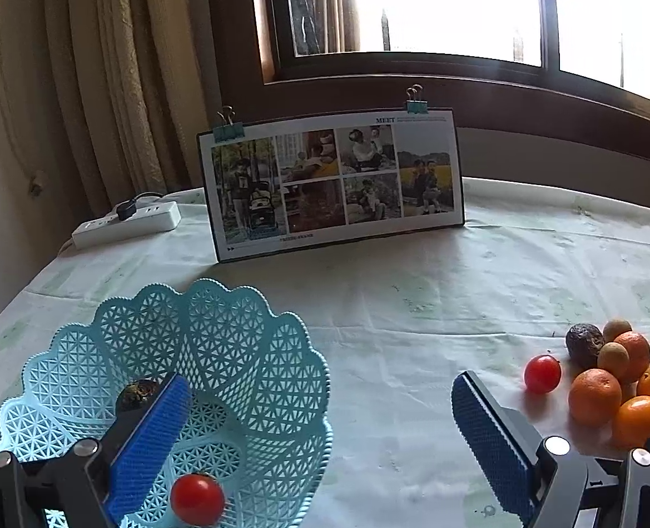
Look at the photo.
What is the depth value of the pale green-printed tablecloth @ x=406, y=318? 270 millimeters
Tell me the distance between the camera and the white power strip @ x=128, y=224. 445 millimeters
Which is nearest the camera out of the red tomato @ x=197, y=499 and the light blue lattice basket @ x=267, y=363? the red tomato
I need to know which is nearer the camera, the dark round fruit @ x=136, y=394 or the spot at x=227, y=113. the dark round fruit @ x=136, y=394
